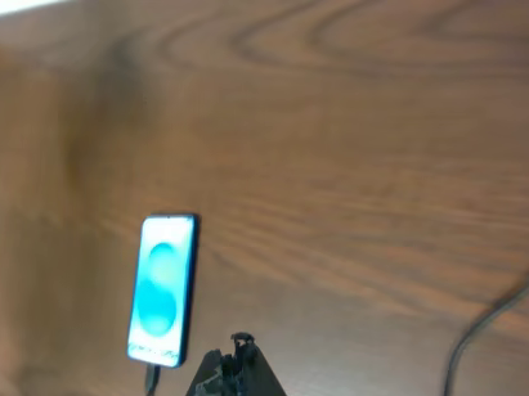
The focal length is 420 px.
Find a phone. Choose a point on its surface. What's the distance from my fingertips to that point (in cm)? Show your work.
Where the fingertips would meet: pixel (217, 383), depth ~ 9.5 cm
Phone: pixel (164, 284), depth ~ 44.5 cm
Ahead = object depth - fingertip depth = 44.5 - 9.5 = 35.0 cm
Right of the fingertips ~ -5.8 cm
Down from the fingertips ~ 2.4 cm
Distance = sqrt(ahead**2 + right**2 + down**2) = sqrt(35.0**2 + (-5.8)**2 + 2.4**2) = 35.6 cm
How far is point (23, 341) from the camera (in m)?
0.567
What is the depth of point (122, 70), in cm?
55.8
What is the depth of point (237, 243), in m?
0.419
